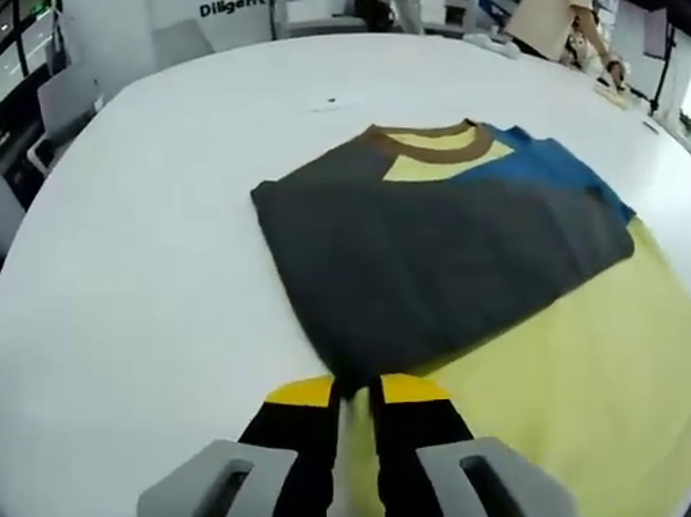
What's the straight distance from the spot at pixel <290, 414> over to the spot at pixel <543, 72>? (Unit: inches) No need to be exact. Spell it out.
forty-three inches
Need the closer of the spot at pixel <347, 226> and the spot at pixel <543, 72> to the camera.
the spot at pixel <347, 226>
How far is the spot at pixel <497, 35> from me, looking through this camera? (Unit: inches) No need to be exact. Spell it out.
sixty-eight inches
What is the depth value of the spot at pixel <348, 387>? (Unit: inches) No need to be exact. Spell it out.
five inches
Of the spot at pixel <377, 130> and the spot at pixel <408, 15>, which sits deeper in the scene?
the spot at pixel <408, 15>
